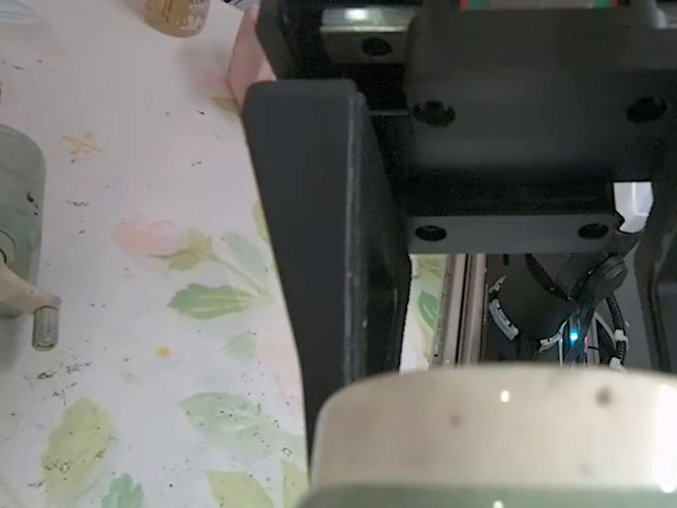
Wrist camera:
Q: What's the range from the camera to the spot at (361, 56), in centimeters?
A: 12.8
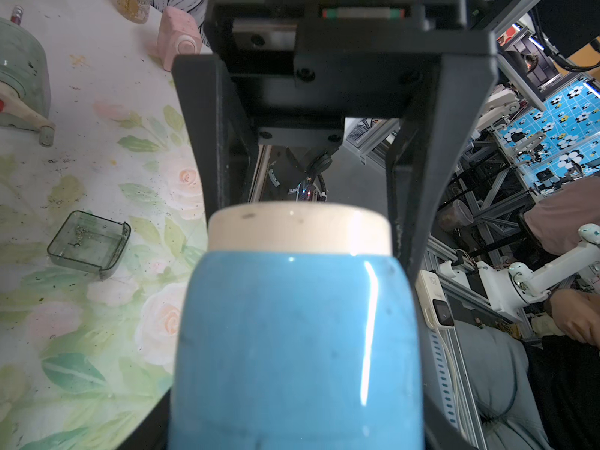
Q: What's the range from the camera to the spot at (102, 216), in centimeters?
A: 30.4
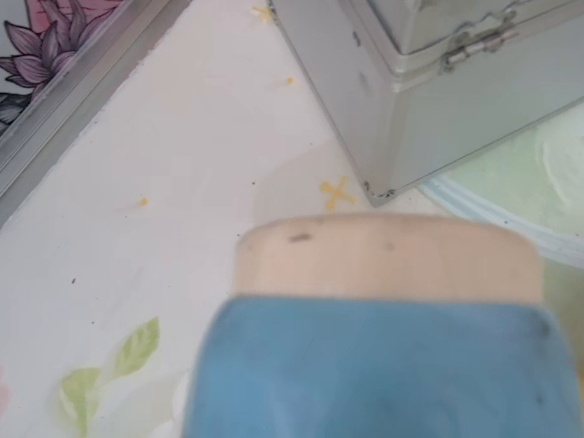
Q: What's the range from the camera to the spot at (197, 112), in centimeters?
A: 30.2
